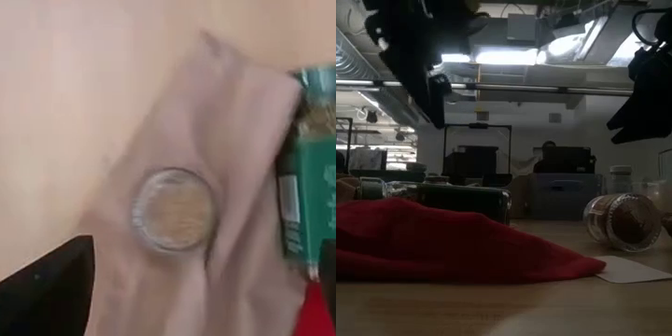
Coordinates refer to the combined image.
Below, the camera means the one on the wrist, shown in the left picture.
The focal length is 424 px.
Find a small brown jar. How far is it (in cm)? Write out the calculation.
Pixel: (175, 208)
Edge pixels: (173, 168), (173, 254)
Apparent size = 254 − 168 = 86 px
Real size ≈ 4.6 cm
Depth = focal length × real size ÷ apparent size = 424 × 4.6 ÷ 86 = 22.7 cm
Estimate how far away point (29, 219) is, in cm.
23.4
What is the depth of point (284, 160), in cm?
21.6
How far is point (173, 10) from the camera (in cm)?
24.2
